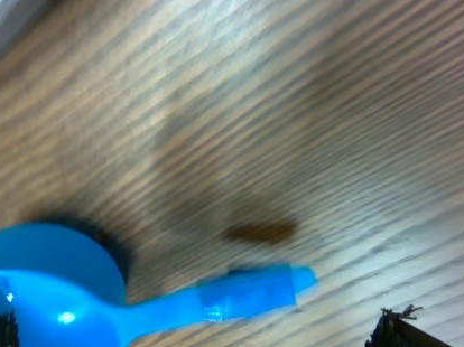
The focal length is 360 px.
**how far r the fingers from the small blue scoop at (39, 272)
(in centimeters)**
I estimate 8.3 cm.

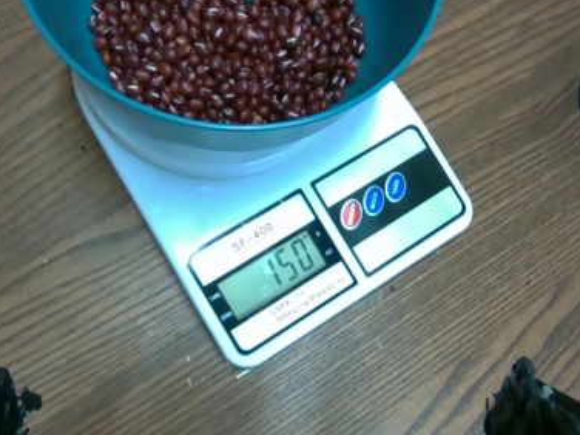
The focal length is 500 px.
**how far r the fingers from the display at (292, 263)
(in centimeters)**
I estimate 15.4 cm.

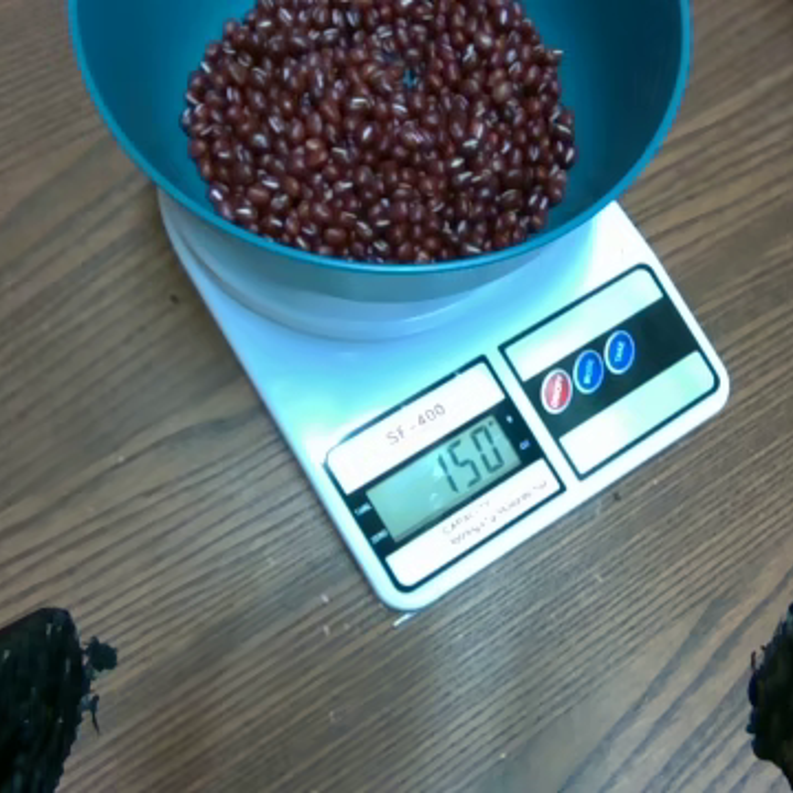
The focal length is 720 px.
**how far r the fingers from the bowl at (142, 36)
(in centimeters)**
I estimate 20.2 cm.

